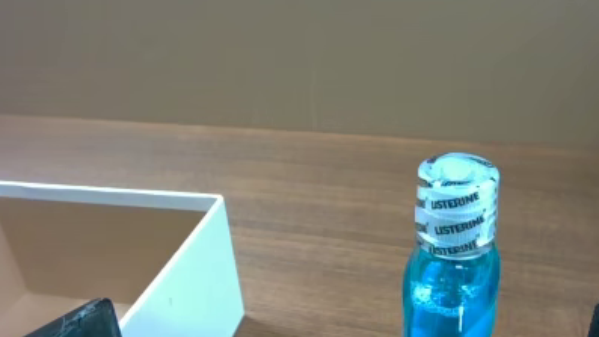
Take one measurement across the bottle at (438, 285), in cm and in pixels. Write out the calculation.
True size ~ 3.7 cm
Edges: (403, 282), (496, 291)
Apparent size = sqrt((496 - 403)**2 + (291 - 282)**2) = 93 px
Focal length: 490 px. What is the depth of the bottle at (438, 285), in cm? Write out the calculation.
Distance = focal length * true size / apparent size = 490 * 3.7 / 93 = 19.5 cm
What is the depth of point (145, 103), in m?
0.698
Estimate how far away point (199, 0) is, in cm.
61.1
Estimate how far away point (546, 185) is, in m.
0.520
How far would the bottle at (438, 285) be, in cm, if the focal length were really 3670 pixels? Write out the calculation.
Distance = focal length * true size / apparent size = 3670 * 3.7 / 93 = 146.0 cm
